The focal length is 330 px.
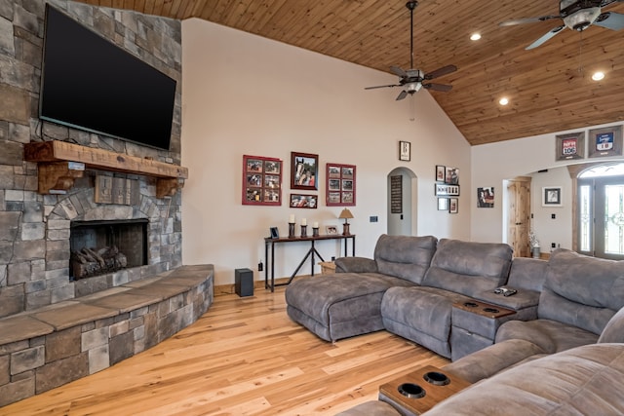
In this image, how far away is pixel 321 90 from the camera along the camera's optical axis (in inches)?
231

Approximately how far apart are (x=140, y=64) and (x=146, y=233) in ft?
6.13

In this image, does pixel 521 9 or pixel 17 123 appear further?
pixel 521 9

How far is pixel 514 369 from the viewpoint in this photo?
0.77 metres

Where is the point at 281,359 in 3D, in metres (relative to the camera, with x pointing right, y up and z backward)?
(-0.25, -1.26, -2.77)

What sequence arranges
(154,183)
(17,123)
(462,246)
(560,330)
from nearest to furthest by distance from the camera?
(560,330) → (17,123) → (462,246) → (154,183)

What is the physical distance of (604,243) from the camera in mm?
7434

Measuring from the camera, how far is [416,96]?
7.36 metres

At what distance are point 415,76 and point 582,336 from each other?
3.43 metres

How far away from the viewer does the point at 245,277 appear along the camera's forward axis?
4.65 metres

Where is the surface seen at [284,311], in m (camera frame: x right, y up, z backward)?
(-0.34, -1.25, -4.04)

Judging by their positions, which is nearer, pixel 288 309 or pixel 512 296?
pixel 512 296

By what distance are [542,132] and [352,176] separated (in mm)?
4373

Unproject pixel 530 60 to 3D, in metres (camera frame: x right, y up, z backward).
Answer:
(3.74, 2.51, -5.70)

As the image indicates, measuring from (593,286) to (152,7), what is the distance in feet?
16.3

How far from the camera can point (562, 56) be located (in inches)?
212

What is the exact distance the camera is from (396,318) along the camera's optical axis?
3098 mm

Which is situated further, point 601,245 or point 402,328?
point 601,245

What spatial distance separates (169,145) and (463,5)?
420 centimetres

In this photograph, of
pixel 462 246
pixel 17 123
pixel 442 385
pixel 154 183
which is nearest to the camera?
pixel 442 385

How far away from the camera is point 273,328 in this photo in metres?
3.47

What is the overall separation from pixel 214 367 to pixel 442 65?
6.24 m

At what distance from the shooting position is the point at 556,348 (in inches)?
77.0
